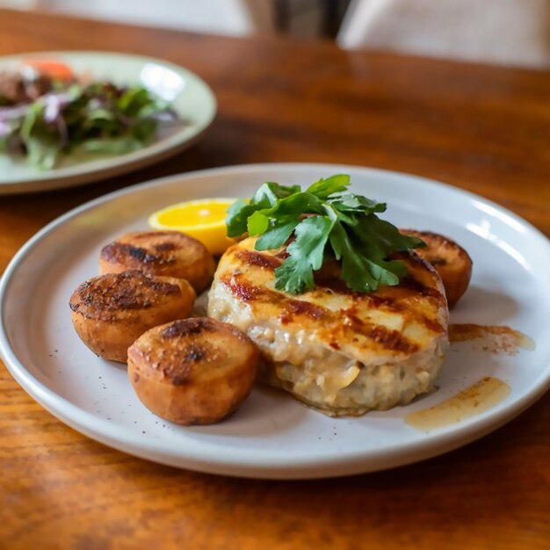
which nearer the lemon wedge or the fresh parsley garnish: the fresh parsley garnish
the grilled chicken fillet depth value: 0.463 m
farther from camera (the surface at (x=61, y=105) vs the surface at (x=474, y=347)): the surface at (x=61, y=105)
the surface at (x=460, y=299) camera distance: 0.544 m
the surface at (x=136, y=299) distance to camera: 0.493 m
